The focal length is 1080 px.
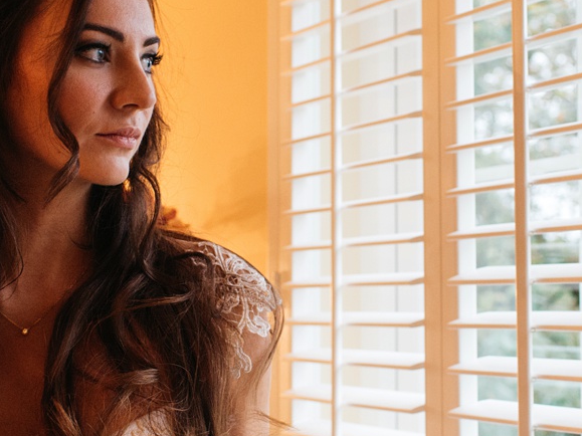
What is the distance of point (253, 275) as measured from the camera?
1.42m

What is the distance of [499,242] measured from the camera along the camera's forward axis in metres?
1.61

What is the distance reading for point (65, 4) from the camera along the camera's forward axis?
1.26 meters

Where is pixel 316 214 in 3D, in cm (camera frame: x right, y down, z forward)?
(5, -1, 190)

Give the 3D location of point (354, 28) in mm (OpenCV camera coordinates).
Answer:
(113, -337, 1918)

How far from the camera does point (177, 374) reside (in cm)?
131

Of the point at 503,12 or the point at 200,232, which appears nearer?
the point at 503,12

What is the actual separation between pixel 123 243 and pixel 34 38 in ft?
0.92

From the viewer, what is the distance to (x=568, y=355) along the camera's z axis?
1.51 metres

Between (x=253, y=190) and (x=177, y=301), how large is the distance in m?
0.75

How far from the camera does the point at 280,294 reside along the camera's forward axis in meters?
1.94

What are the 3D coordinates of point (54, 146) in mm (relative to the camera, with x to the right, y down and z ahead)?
(-265, -82, 1250)

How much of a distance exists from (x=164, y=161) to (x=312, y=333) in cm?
75

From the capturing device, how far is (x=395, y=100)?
185cm

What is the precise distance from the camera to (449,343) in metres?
1.49

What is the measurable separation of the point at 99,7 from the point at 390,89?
0.71m

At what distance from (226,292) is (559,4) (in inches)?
25.3

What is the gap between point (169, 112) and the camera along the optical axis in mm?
2401

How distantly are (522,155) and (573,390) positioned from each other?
36 centimetres

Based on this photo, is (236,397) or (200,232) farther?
(200,232)
